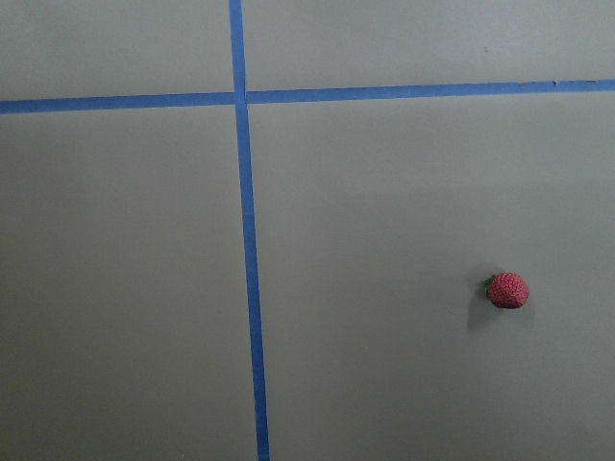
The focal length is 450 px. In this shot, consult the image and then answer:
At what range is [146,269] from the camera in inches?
14.17

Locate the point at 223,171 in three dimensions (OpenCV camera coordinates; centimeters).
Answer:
(-6.8, -5.0, 36.0)

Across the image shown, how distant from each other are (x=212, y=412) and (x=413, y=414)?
0.171 m

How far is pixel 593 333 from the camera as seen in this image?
393mm

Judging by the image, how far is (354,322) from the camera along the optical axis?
1.233 ft

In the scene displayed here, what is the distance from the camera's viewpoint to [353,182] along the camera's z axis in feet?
1.210

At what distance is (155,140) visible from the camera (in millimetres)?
354

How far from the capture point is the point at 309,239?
369mm

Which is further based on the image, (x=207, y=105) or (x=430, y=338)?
(x=430, y=338)

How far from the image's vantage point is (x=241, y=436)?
374 mm

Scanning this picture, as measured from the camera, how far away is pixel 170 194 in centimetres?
35.8

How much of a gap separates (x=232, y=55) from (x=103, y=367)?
0.272 m

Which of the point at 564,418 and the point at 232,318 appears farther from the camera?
the point at 564,418

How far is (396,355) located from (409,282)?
0.063 m

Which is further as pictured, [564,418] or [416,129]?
[564,418]

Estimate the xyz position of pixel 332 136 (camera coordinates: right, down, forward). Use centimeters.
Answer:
(2.0, -7.9, 36.5)

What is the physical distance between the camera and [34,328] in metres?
0.356

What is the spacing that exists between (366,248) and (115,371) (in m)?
0.228

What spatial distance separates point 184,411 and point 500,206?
31.5 cm

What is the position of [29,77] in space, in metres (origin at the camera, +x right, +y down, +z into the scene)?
(-0.216, -0.121, 0.344)

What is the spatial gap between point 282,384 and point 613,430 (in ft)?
0.992
